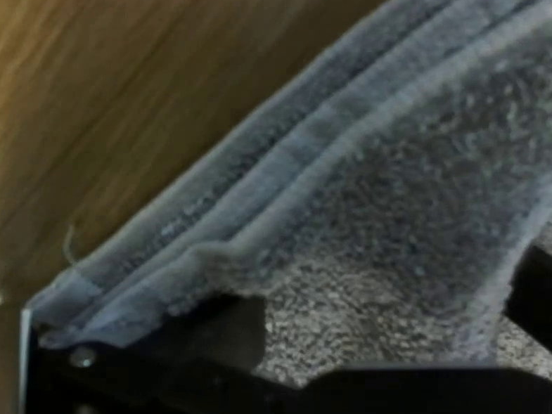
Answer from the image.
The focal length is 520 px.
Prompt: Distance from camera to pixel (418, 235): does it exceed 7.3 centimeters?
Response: Yes

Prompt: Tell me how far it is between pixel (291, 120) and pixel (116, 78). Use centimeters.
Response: 3.9 centimeters

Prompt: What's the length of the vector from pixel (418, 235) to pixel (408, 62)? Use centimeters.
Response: 4.3 centimeters

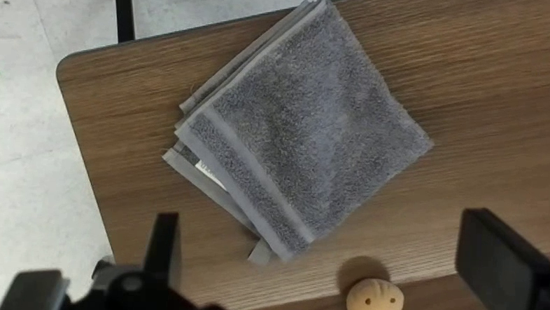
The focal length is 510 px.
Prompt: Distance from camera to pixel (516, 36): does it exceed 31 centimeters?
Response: Yes

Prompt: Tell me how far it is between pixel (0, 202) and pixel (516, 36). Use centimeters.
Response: 120.3 centimeters

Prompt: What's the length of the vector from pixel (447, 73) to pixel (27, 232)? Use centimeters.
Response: 116.2 centimeters

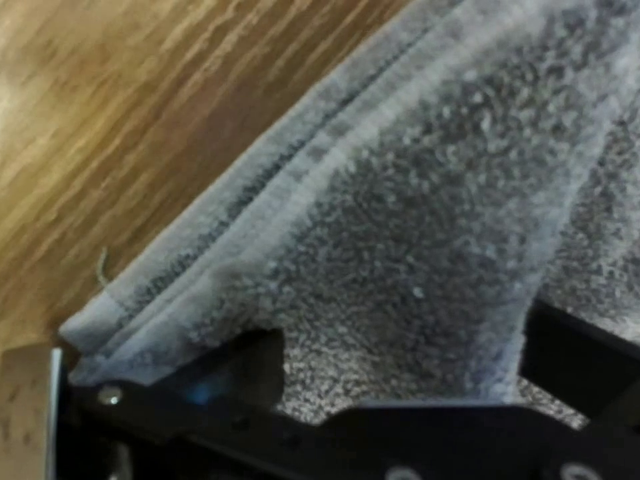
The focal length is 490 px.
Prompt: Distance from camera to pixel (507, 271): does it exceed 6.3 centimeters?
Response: Yes

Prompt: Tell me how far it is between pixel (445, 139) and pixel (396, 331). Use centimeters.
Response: 5.7 centimeters

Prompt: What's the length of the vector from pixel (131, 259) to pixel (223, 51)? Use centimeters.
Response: 5.7 centimeters

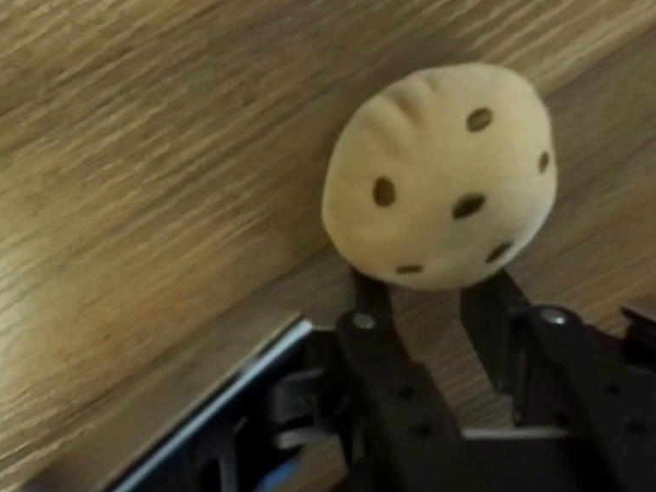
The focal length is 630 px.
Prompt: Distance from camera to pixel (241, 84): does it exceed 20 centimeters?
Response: No

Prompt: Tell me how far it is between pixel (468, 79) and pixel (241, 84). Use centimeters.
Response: 5.4 centimeters

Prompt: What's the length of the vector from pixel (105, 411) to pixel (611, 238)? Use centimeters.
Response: 15.6 centimeters

